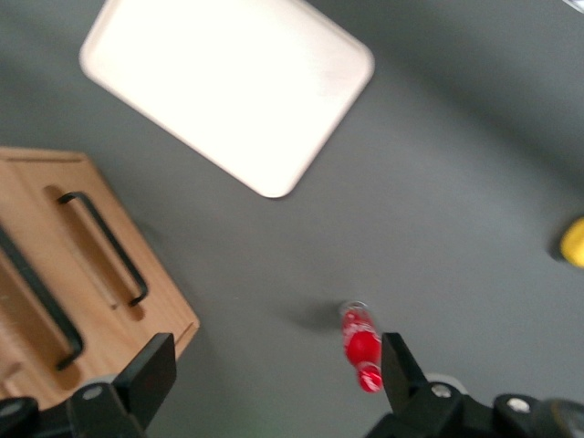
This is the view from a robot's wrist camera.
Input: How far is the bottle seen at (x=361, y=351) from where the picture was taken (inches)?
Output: 18 in.
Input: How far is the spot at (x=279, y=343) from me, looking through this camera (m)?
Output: 0.61 m.
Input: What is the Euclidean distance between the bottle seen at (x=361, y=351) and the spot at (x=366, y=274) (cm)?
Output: 15 cm.
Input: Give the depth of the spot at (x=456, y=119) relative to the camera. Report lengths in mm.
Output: 540 mm.
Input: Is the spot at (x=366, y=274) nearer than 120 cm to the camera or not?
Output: Yep.
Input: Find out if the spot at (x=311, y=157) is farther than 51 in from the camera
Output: Nope.
